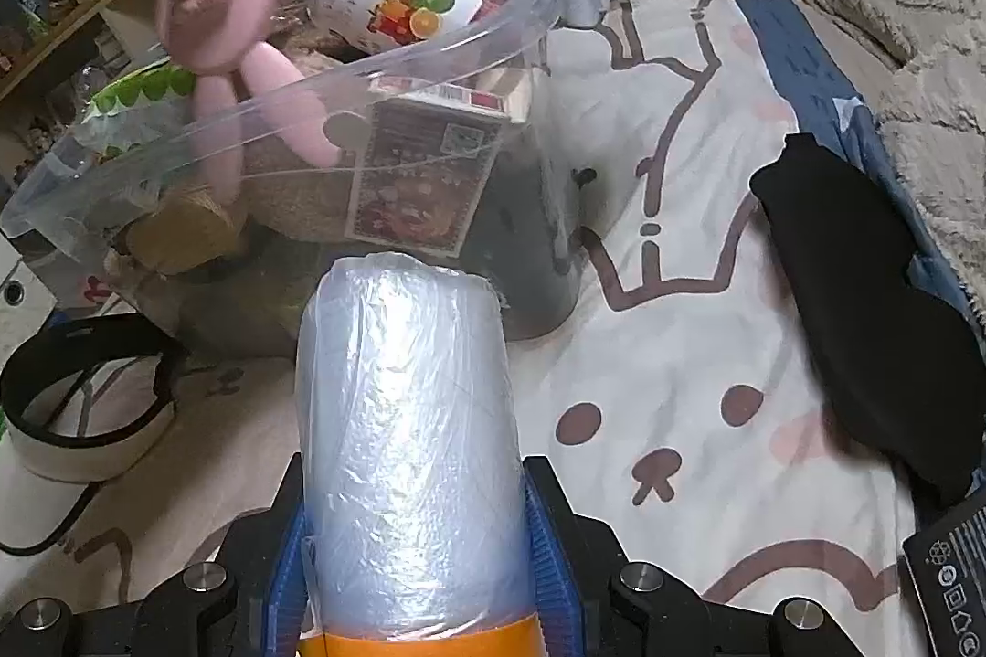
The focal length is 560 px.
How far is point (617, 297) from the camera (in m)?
0.322
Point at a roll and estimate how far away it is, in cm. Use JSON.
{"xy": [408, 439], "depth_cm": 9.1}
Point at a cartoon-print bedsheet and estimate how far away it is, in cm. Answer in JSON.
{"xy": [673, 394], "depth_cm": 25.9}
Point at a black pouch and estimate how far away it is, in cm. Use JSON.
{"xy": [865, 307], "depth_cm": 20.8}
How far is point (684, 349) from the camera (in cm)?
27.5
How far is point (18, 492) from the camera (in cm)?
36.8
